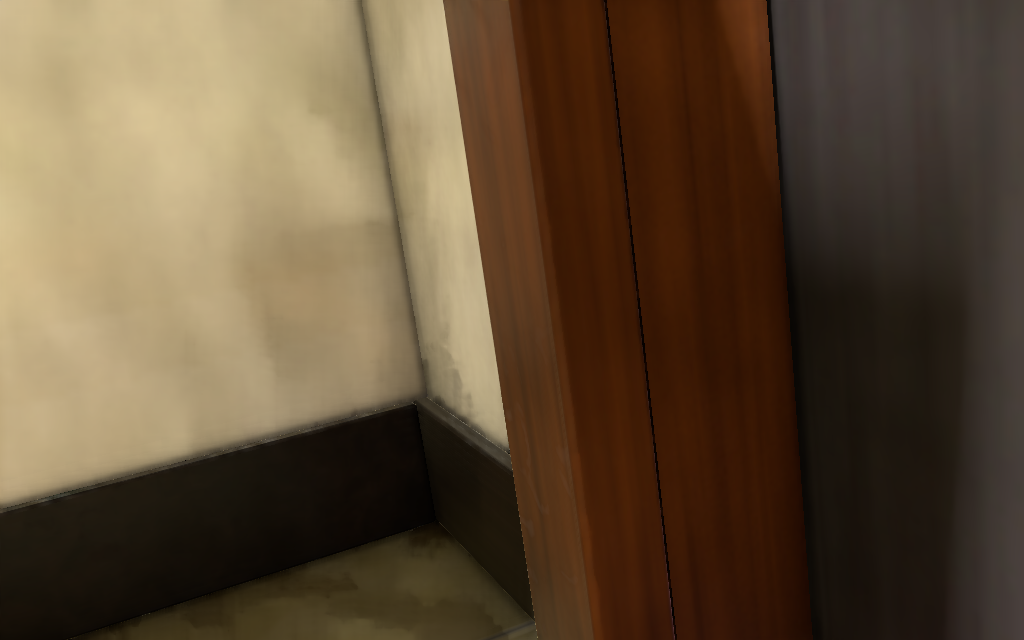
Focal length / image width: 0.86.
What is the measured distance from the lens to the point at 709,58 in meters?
0.389

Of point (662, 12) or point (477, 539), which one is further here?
point (477, 539)

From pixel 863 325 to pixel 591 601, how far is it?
0.174 meters

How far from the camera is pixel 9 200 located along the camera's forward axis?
23.35 inches

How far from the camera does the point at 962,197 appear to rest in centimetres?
33.1

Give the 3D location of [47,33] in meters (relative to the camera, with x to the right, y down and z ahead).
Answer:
(-0.308, -0.190, 0.588)

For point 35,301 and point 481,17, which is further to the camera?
point 35,301

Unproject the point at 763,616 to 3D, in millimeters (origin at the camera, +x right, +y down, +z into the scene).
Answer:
(128, 150, 450)

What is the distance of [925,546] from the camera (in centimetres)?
38.6

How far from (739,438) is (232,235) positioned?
407 millimetres

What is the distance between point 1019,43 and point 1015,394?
0.125 metres

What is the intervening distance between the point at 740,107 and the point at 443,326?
31.7 centimetres

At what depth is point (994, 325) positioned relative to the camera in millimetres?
331

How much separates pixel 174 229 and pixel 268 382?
0.133 metres

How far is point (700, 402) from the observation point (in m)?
0.414

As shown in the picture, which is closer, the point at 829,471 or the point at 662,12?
the point at 662,12

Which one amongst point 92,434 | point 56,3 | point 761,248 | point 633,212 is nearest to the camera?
point 633,212

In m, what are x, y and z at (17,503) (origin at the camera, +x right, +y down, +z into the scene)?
(-0.347, 0.129, 0.622)

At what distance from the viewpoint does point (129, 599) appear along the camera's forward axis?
2.129 feet

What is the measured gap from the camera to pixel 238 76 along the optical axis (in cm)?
64.0

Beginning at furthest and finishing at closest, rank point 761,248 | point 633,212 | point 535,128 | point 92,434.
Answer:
1. point 92,434
2. point 761,248
3. point 633,212
4. point 535,128

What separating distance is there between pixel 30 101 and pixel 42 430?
0.739ft

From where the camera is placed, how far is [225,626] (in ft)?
2.050
